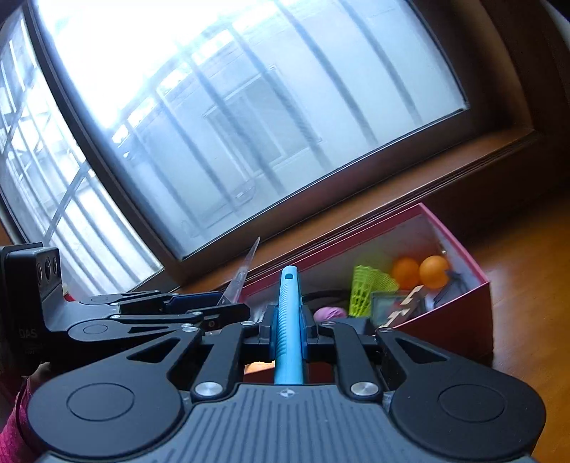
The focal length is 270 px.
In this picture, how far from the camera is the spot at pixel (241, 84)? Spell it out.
Forty-eight centimetres
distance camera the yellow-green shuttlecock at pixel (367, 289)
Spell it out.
Thirty centimetres
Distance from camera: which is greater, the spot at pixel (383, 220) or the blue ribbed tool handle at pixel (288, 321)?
The spot at pixel (383, 220)
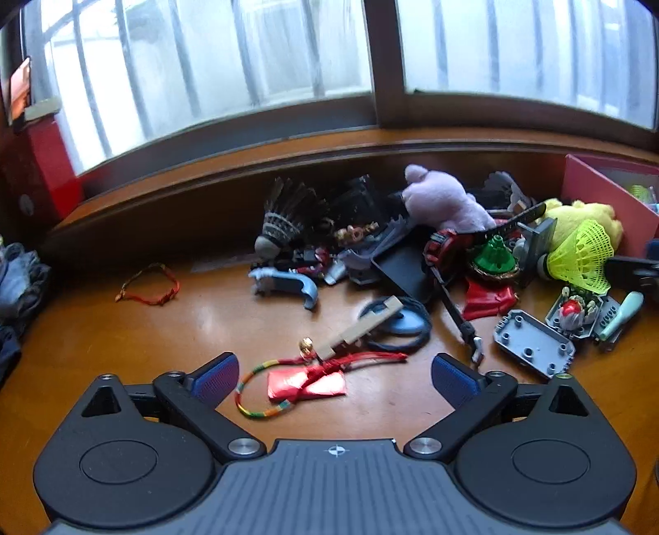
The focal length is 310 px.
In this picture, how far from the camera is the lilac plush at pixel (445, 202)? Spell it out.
Twenty-seven centimetres
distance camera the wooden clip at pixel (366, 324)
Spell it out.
Twenty-three centimetres
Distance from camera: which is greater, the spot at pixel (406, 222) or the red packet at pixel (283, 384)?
The spot at pixel (406, 222)
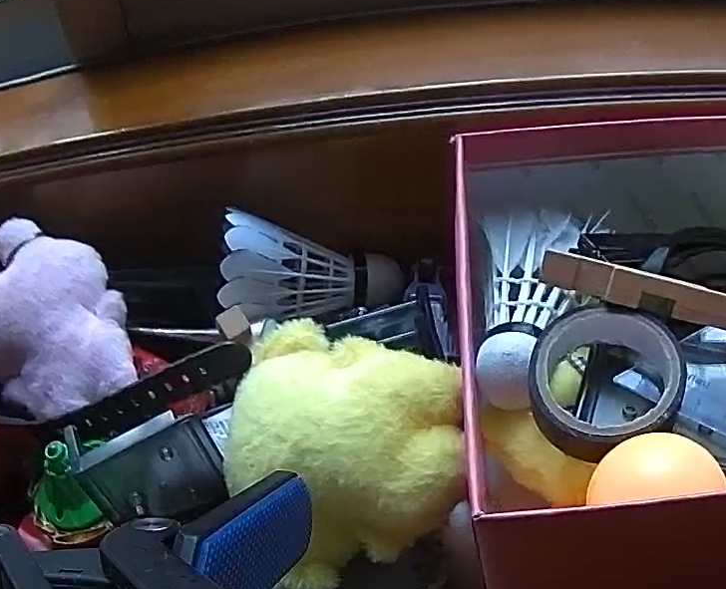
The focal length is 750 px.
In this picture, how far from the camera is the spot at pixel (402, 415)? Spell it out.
Twenty-two centimetres
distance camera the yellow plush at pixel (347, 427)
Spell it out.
Twenty-two centimetres
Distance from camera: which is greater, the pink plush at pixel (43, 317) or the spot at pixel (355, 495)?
The pink plush at pixel (43, 317)
